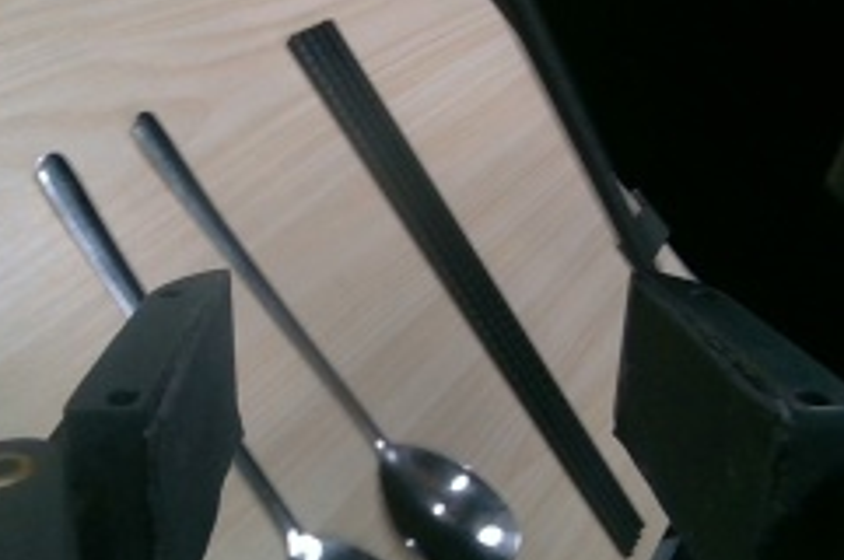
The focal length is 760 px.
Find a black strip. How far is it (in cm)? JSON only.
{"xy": [320, 47], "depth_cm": 30.0}
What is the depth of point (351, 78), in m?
0.303
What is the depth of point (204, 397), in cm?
8.9
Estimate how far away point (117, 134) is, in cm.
23.9
